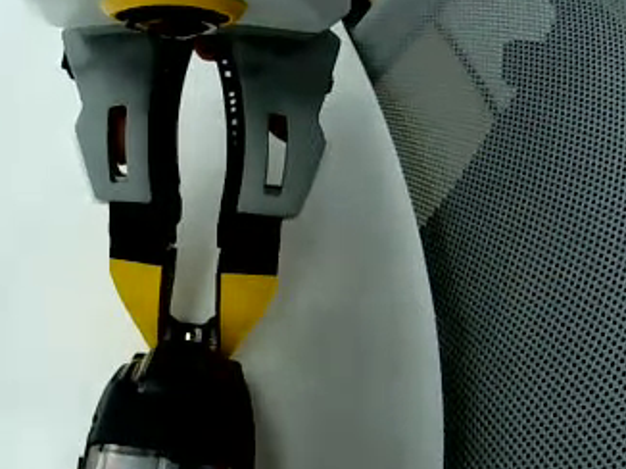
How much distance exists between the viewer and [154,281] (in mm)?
147

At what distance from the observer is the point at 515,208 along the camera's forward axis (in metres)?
0.228

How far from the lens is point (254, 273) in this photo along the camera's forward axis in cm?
15.0

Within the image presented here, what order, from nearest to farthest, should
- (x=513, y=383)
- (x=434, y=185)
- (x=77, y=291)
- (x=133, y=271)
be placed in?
(x=133, y=271), (x=77, y=291), (x=513, y=383), (x=434, y=185)

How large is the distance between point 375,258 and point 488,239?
0.085m

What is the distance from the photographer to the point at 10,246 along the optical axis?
17.1 cm

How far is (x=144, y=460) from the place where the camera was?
73 millimetres

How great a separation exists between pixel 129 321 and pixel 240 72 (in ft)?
0.398

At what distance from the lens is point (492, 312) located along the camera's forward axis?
227mm

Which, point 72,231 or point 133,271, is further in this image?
point 72,231

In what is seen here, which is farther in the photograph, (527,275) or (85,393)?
(527,275)

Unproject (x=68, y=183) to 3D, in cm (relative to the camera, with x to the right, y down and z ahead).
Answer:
(-13.4, -3.2, 19.6)

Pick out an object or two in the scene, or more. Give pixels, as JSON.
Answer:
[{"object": "mesh chair", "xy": [586, 295]}]

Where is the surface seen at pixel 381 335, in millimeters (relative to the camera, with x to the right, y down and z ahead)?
(35, 48, 195)

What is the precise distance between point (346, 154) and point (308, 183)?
0.114 meters

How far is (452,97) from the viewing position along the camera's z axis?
0.922ft

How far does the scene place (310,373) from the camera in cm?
17.8

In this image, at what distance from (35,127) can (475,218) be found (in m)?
0.291
